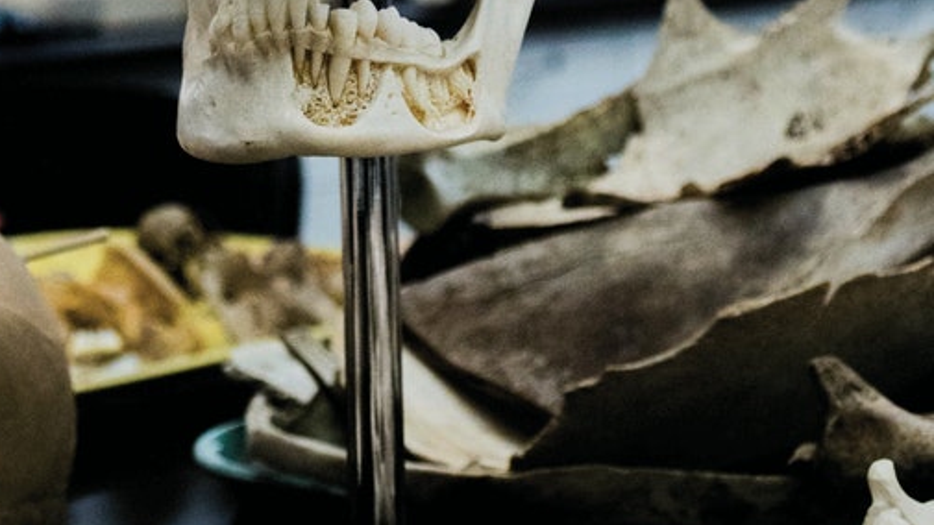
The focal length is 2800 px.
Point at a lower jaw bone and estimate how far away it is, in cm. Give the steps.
Position in the image: (341, 69)
Edge pixels: (185, 80), (518, 54)
Size in pixels = sqrt((518 - 185)**2 + (80 - 54)**2) = 334 px
Real size ~ 9.8 cm
Distance from the camera = focal length * real size / size in pixels = 2800 * 9.8 / 334 = 82.2 cm
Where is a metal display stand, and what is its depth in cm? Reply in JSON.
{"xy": [365, 228], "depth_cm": 86.1}
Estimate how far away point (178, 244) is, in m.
1.202
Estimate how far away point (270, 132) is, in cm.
80.3
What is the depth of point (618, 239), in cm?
96.9
